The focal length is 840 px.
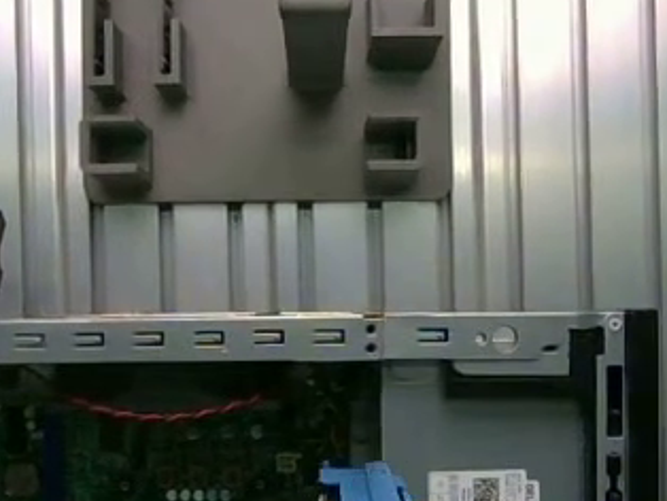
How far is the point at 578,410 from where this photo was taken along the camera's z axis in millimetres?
316

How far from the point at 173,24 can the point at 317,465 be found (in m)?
0.251

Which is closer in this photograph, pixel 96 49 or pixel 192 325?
pixel 192 325

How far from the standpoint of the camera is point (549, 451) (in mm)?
316

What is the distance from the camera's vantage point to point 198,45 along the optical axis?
19.05 inches

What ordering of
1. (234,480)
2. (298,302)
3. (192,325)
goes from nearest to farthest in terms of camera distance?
(192,325), (234,480), (298,302)

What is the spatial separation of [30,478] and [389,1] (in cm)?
33.2

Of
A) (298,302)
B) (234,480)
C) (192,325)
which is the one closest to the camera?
(192,325)

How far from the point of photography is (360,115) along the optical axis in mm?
484

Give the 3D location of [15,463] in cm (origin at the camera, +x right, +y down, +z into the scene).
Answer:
(-17.4, 11.7, 44.8)

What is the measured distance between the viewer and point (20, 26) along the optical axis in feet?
1.617

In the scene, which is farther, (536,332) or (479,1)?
(479,1)

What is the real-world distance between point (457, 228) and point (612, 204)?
9.0 cm

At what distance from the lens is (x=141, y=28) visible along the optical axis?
1.582ft

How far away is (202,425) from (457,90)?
9.37 inches

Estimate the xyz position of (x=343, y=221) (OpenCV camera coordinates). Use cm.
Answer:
(0.5, -1.5, 48.3)

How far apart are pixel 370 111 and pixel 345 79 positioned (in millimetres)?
23

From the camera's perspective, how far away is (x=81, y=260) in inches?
18.93

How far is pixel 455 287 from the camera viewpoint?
0.480 meters

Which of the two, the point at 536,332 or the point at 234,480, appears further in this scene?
the point at 234,480

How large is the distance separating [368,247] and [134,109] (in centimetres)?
15.2

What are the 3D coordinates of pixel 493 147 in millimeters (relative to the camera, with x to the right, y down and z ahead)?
(91, -58, 489)

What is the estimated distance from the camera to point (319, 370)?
45.5 cm
